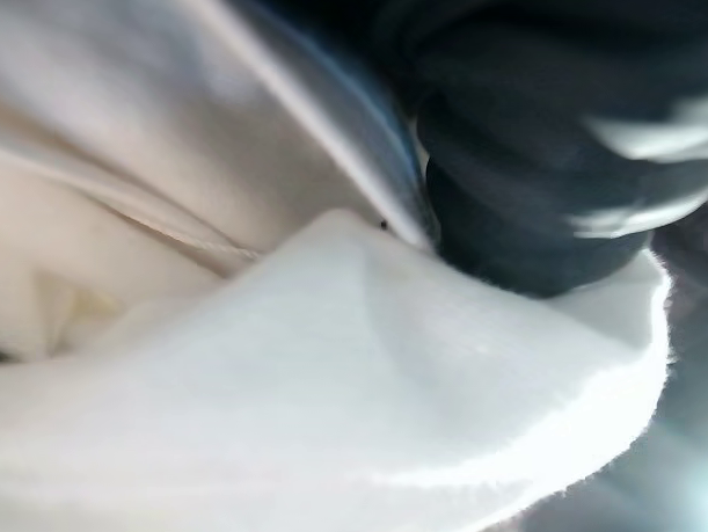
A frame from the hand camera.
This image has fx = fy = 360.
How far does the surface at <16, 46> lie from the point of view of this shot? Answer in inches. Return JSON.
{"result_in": 3.3}
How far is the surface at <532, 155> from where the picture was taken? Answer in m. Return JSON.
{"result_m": 0.070}
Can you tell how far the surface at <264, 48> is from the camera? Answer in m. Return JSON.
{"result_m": 0.080}
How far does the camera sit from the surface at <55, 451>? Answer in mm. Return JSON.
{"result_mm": 91}
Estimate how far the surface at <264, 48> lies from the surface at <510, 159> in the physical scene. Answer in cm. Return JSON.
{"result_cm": 5.6}
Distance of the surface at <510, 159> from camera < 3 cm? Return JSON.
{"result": false}
